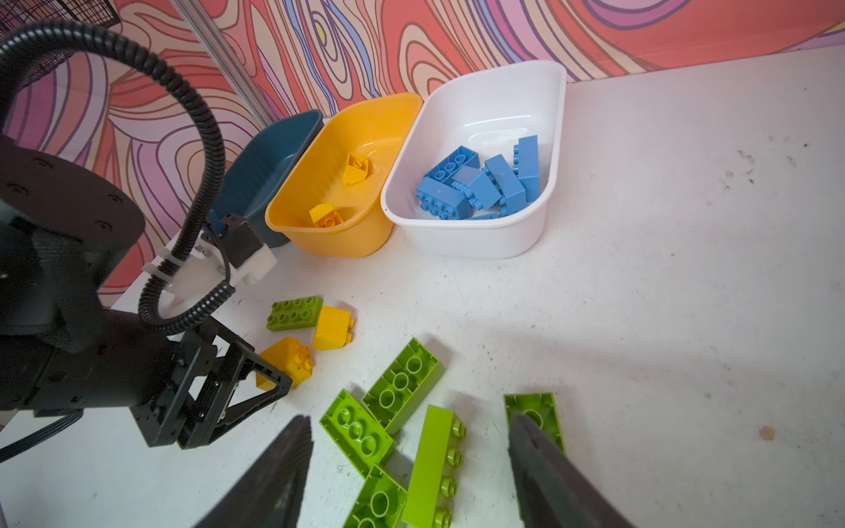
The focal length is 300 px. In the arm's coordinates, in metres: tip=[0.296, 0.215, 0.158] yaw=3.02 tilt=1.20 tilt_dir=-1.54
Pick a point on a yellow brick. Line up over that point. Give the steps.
Yellow brick: pixel (332, 334)
Where the gripper would land: (477, 483)
Gap right in the picture ≈ -0.117 m
Gap up in the picture ≈ 0.114 m
Picture right, in the arm's axes = (cos(yaw), sin(yaw)) = (cos(3.02), sin(3.02)) = (-0.993, 0.121)
Picture up, in the arm's axes = (-sin(yaw), cos(yaw)) = (-0.121, -0.993)
Move = gap right · picture right + gap up · picture up = -0.117 · (-0.993, 0.121) + 0.114 · (-0.121, -0.993) = (0.102, -0.127) m
Goal = tip + move = (0.296, 0.215) + (0.102, -0.127) = (0.398, 0.088) m
Length of the move = √(0.102² + (-0.127)²) = 0.163 m
Lined up before the move (within 0.02 m)? 0.163 ≥ 0.02, so no
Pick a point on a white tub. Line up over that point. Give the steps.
White tub: pixel (491, 107)
Where the gripper would land: (477, 483)
Gap right in the picture ≈ 0.088 m
Gap up in the picture ≈ 0.386 m
Picture right, in the arm's axes = (cos(yaw), sin(yaw)) = (cos(3.02), sin(3.02)) = (-0.993, 0.121)
Picture up, in the arm's axes = (-sin(yaw), cos(yaw)) = (-0.121, -0.993)
Move = gap right · picture right + gap up · picture up = 0.088 · (-0.993, 0.121) + 0.386 · (-0.121, -0.993) = (-0.134, -0.373) m
Goal = tip + move = (0.296, 0.215) + (-0.134, -0.373) = (0.162, -0.158) m
Length of the move = √((-0.134)² + (-0.373)²) = 0.396 m
Lined up before the move (within 0.02 m)? 0.396 ≥ 0.02, so no
